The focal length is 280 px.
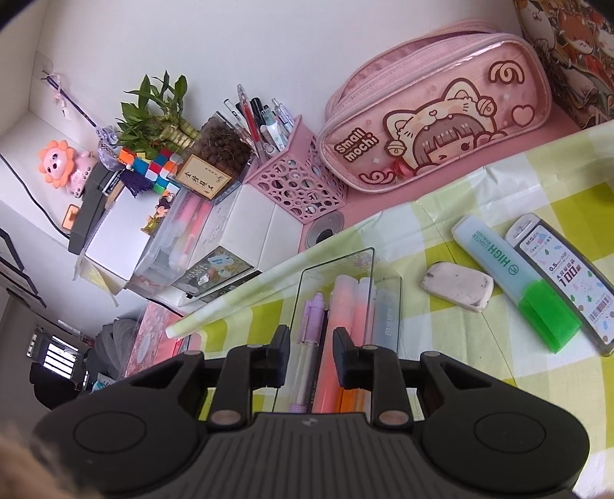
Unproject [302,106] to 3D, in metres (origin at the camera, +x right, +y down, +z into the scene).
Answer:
(-0.008, -0.187, 0.298)

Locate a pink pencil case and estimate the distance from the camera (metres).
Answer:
(434,127), 0.201 metres

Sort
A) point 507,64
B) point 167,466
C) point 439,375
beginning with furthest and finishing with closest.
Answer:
point 507,64 → point 439,375 → point 167,466

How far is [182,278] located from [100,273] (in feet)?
0.373

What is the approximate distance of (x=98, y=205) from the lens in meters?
0.313

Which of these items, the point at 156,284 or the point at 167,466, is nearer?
the point at 167,466

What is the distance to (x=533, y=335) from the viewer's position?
12.8 cm

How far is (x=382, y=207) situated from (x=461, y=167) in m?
0.093

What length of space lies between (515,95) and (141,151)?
15.03 inches

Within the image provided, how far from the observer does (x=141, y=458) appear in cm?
3.6

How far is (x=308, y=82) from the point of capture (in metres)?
0.270

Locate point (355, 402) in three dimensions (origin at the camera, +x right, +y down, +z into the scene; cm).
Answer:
(3.0, 8.8, 17.0)

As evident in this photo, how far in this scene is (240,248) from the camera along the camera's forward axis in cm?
29.0

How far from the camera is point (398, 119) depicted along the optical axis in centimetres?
20.3

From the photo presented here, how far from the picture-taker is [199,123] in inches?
12.70

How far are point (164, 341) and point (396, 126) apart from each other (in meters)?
0.638

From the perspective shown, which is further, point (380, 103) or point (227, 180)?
point (227, 180)

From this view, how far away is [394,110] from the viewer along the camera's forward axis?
197mm
